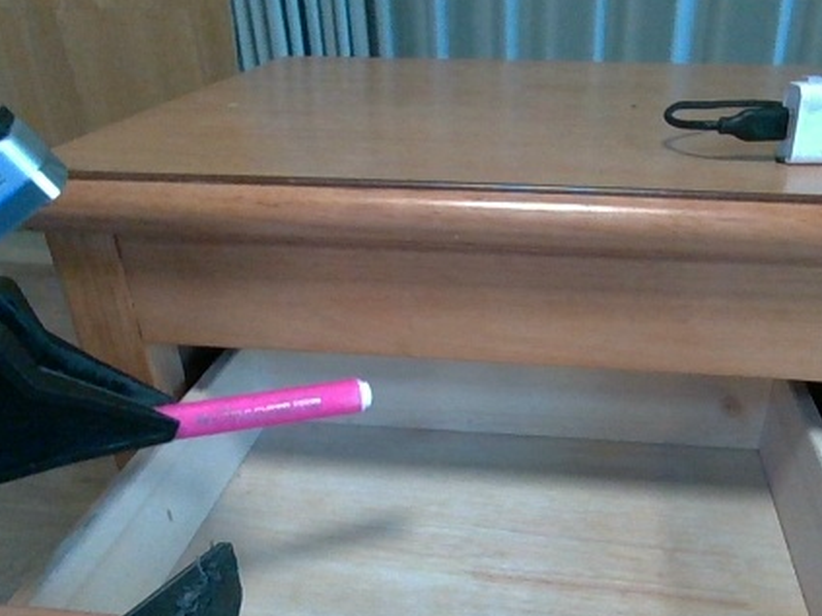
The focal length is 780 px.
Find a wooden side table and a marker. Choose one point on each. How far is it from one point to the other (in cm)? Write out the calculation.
Wooden side table: pixel (537, 206), depth ≈ 32.8 cm
Marker: pixel (267, 403), depth ≈ 31.3 cm
Offset in the image plane ≈ 13.8 cm
Depth offset = 32.8 − 31.3 = 1.5 cm
Total distance = √(offset in the image plane² + depth offset²) = √(13.8² + 1.5²) = 13.9 cm
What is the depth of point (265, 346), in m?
0.40
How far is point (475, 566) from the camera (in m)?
0.42
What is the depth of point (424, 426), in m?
0.52
